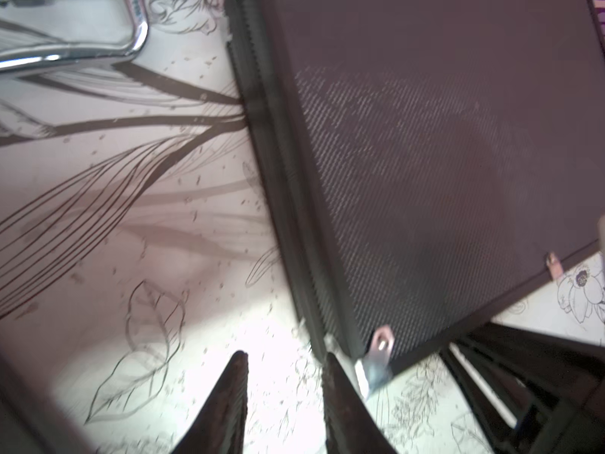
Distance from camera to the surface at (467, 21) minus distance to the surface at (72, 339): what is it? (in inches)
1.6 inches
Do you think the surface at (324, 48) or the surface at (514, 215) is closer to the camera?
The surface at (324, 48)
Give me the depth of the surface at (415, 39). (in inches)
5.7 inches
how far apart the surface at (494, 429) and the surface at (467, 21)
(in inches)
8.8 inches
